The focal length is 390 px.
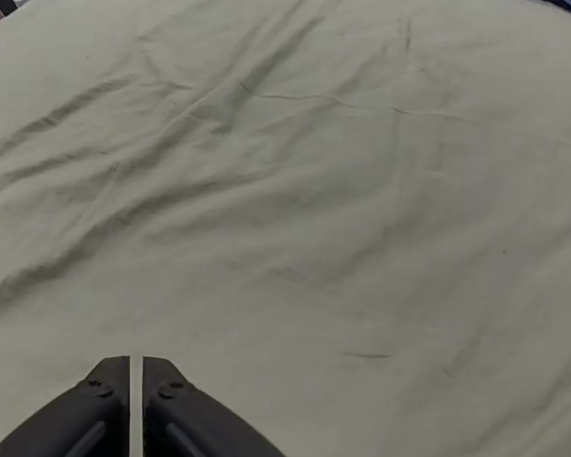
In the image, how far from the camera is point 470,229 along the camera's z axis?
238mm

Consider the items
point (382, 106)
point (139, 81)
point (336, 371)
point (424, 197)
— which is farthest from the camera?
point (139, 81)

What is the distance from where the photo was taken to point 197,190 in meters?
0.267

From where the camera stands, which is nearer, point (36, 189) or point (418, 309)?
point (418, 309)

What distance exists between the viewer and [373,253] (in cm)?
23.0

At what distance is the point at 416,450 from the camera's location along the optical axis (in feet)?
0.531

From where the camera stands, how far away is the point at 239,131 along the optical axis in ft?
1.015

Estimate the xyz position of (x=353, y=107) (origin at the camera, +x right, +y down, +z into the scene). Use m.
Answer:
(0.061, -0.099, 0.323)

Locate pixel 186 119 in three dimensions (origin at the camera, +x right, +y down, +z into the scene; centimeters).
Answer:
(-8.3, -9.5, 32.4)

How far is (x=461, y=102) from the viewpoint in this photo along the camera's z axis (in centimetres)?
32.6

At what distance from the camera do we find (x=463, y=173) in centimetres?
27.0

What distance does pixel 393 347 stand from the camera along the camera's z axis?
19.4 centimetres

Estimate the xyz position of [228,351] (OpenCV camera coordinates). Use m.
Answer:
(-0.026, 0.062, 0.193)

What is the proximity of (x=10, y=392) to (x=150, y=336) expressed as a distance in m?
0.089

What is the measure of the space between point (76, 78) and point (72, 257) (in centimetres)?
30.2

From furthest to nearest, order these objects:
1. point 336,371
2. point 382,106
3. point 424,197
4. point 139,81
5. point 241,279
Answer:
point 139,81 → point 382,106 → point 424,197 → point 241,279 → point 336,371

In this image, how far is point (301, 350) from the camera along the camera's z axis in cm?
19.4

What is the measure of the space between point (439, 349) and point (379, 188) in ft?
0.369

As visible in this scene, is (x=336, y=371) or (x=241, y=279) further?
(x=241, y=279)

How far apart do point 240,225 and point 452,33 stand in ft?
1.225

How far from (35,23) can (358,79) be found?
2.524 ft

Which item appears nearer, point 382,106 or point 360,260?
point 360,260

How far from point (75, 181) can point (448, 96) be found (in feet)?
1.097
